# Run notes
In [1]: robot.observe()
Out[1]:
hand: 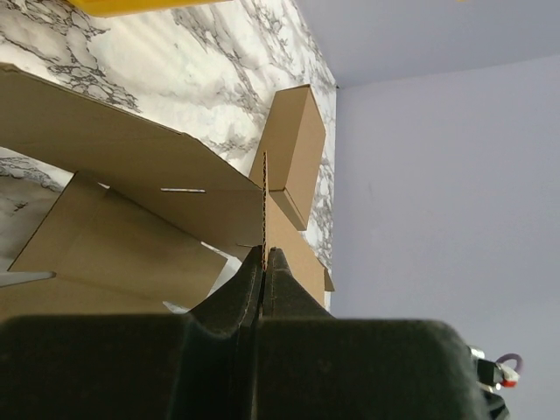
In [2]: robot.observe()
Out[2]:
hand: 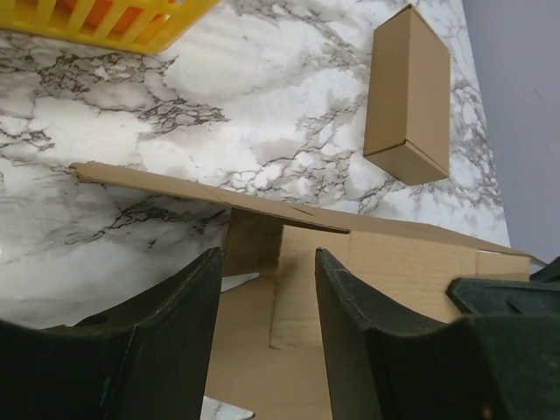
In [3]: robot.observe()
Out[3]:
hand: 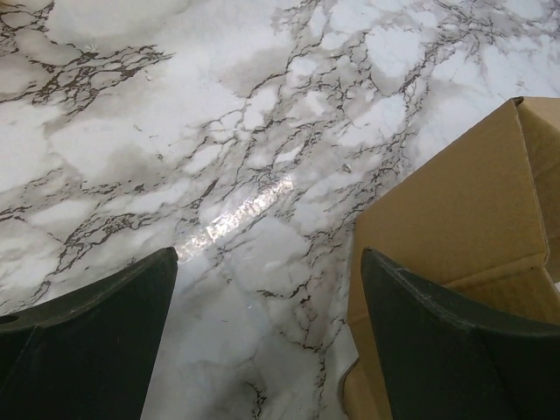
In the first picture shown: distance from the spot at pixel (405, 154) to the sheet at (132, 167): 70.2 centimeters.
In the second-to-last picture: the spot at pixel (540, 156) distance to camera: 59.9 centimeters.
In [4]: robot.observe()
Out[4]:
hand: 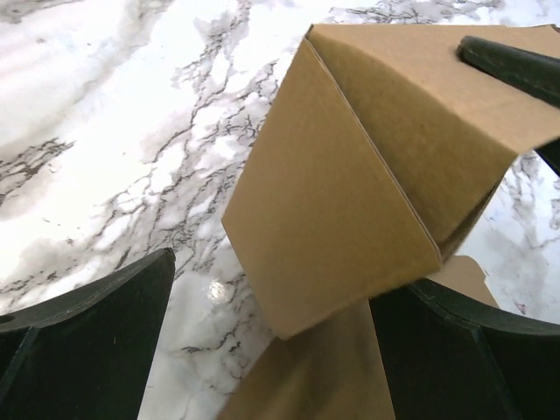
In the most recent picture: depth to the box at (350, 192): 8.4 centimeters.
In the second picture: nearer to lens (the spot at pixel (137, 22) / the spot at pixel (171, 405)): The spot at pixel (171, 405).
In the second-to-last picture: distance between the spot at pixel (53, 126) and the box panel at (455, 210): 17.0 centimeters.
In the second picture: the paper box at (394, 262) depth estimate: 18.9 centimeters.
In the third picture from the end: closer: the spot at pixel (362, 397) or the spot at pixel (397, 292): The spot at pixel (362, 397).
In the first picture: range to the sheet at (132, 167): 16.8 centimeters.
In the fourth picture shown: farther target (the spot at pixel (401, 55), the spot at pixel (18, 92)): The spot at pixel (18, 92).
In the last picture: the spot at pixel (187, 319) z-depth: 17.4 centimeters.
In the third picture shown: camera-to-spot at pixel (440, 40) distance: 29.1 centimeters.
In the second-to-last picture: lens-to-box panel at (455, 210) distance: 12.5 centimeters.
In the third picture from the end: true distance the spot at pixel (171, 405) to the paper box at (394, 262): 13.9 centimeters.
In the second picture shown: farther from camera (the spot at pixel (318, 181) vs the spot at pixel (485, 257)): The spot at pixel (318, 181).
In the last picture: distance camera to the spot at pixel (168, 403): 15.8 centimeters.
